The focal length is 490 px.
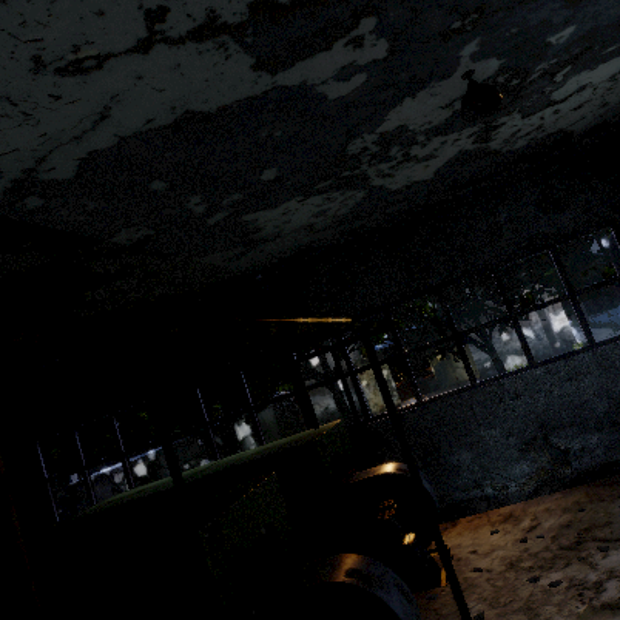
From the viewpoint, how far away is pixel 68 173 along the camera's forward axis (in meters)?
5.34

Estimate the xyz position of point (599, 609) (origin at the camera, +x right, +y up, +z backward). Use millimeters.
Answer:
(3780, -3897, -6190)

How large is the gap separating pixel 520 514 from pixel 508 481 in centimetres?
80

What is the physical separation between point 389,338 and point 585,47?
32.8ft

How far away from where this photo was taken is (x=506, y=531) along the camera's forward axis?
9392mm

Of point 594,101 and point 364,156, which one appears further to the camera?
point 594,101

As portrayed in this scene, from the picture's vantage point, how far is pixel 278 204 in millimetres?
8144

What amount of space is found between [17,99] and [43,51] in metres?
0.59

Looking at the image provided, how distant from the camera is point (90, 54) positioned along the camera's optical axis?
12.6 feet

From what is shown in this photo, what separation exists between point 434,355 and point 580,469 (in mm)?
6511

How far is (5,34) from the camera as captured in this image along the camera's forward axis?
3.45 metres

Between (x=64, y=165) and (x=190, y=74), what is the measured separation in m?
1.74

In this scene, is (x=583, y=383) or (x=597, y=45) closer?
(x=597, y=45)

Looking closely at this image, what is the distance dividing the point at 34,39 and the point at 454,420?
1005 cm

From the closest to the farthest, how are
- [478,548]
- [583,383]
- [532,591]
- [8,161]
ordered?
1. [8,161]
2. [532,591]
3. [478,548]
4. [583,383]

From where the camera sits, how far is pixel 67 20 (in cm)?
348

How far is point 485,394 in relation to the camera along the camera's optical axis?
424 inches

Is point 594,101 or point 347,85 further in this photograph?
point 594,101

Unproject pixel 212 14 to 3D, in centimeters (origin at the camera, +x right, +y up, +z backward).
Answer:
(-72, 225, -379)

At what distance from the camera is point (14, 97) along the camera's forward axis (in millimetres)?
4049

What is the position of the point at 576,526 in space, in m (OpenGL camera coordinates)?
(4.78, -3.87, -8.51)

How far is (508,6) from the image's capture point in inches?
189

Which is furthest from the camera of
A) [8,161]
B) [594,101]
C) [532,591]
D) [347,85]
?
[594,101]
